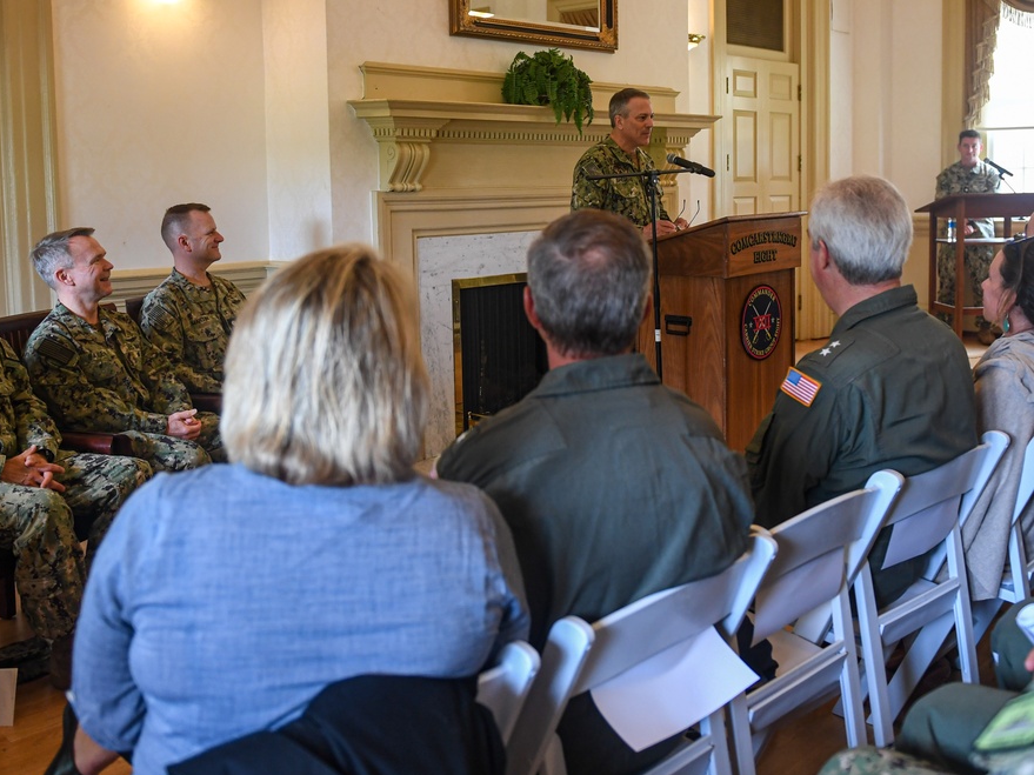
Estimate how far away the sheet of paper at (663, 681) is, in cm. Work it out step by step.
Opposite edges: (610, 726), (739, 656)
Real size ~ 20.5 cm
Size in the image = sqrt((739 - 610)**2 + (726 - 656)**2) = 147 px
Focal length ~ 1140 px
Depth = focal length * real size / size in the image = 1140 * 20.5 / 147 = 159.0 cm
